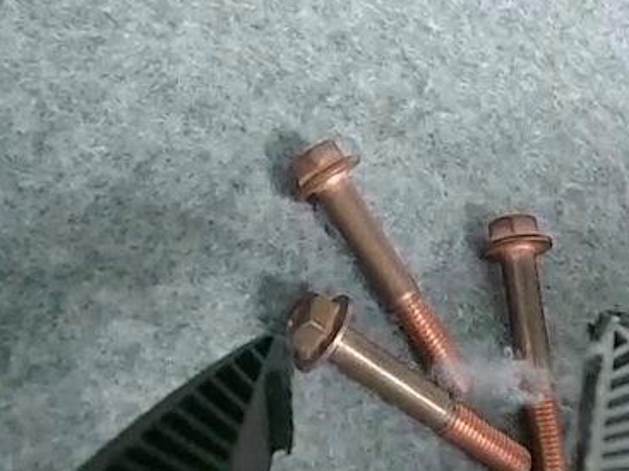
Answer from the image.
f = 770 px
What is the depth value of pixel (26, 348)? Estimated at 17.1 cm.
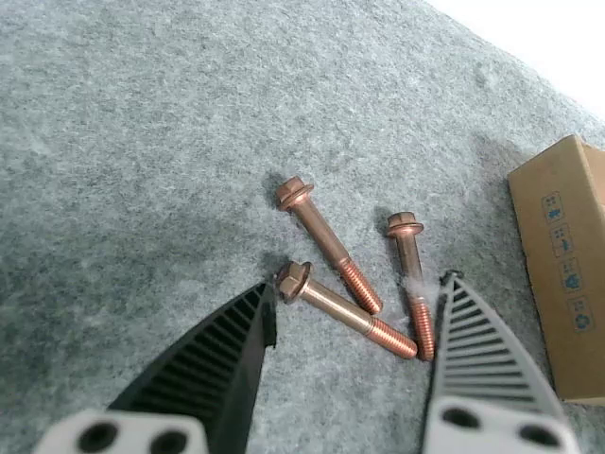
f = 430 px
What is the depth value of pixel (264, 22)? Estimated at 29.2 cm.
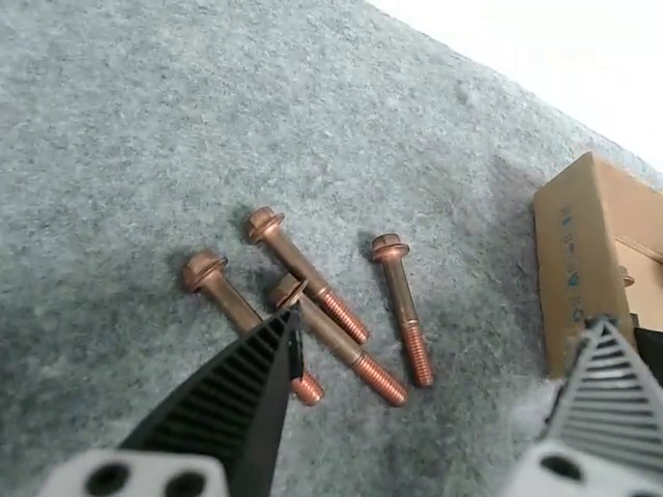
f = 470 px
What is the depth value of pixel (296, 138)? Estimated at 28.3 cm.
